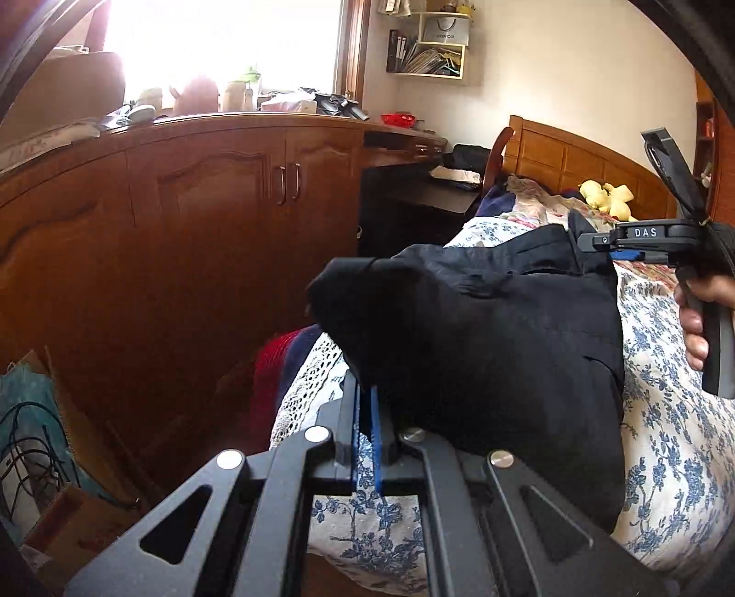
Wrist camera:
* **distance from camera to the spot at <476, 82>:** 143.1 centimeters
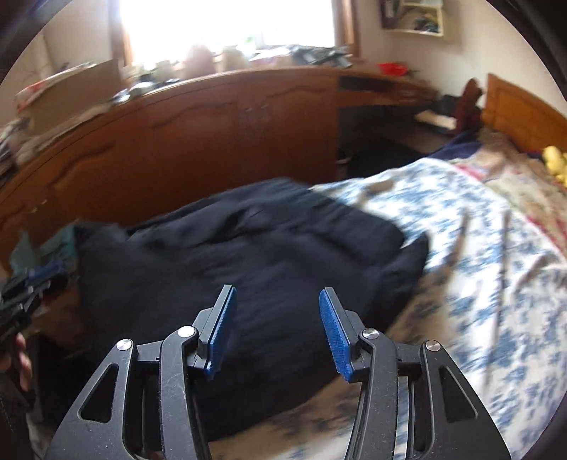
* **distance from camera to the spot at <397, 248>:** 19.3 centimeters
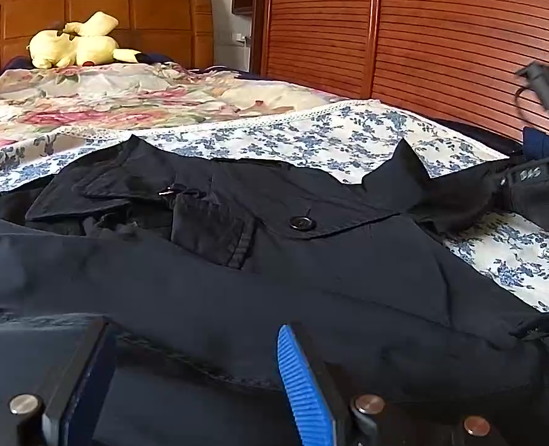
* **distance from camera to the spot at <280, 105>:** 91.4 centimeters
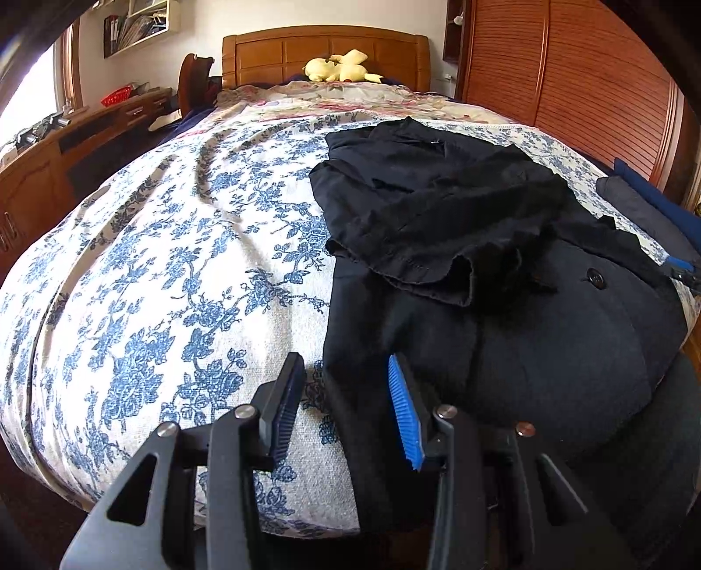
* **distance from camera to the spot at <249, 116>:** 75.2 centimeters
